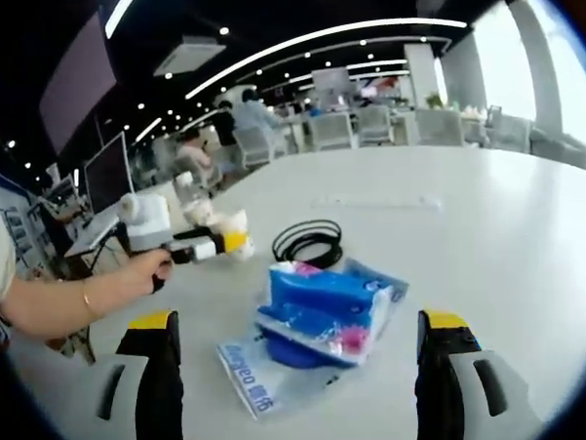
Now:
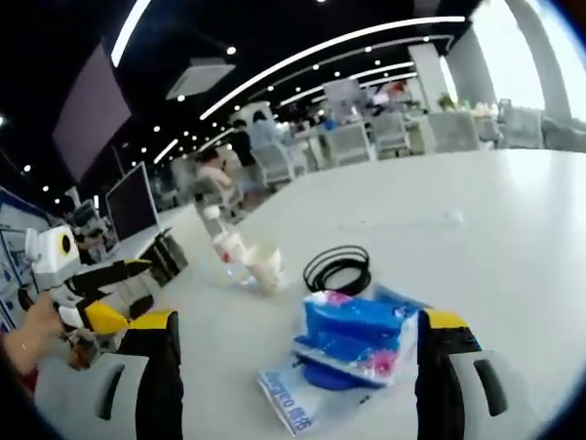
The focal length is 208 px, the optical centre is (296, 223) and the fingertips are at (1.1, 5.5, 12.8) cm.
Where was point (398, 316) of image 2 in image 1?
[369, 290]
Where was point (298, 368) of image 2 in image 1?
[261, 342]
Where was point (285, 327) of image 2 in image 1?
[248, 297]
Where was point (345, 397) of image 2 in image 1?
[311, 376]
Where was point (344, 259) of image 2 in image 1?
[316, 233]
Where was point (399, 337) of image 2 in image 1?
[371, 311]
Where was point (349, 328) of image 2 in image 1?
[316, 299]
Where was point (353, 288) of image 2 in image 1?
[323, 261]
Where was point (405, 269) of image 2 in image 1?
[378, 247]
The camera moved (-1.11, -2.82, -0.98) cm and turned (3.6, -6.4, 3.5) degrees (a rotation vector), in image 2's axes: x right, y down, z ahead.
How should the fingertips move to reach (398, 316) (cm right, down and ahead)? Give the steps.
Match in image 1: (369, 290)
Lens distortion: too large to triangulate
Depth by eye ≈ 18.9 cm
Right of the camera ≈ 11.0 cm
Down from the camera ≈ 10.1 cm
From the fingertips = (right, down, depth) − fingertips = (11.0, 10.1, 18.9) − (1.1, 5.5, 12.8) = (9.9, 4.6, 6.1) cm
Would the fingertips close on that exact spot? no
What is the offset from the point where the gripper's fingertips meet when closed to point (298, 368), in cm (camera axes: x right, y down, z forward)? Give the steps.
Match in image 1: (261, 342)
Lens distortion: too large to triangulate
Depth by eye ≈ 20.8 cm
Right of the camera ≈ 0.3 cm
Down from the camera ≈ 17.6 cm
From the fingertips = (right, down, depth) − fingertips = (0.3, 17.6, 20.8) − (1.1, 5.5, 12.8) = (-0.8, 12.1, 8.0) cm
Would the fingertips close on that exact spot? no
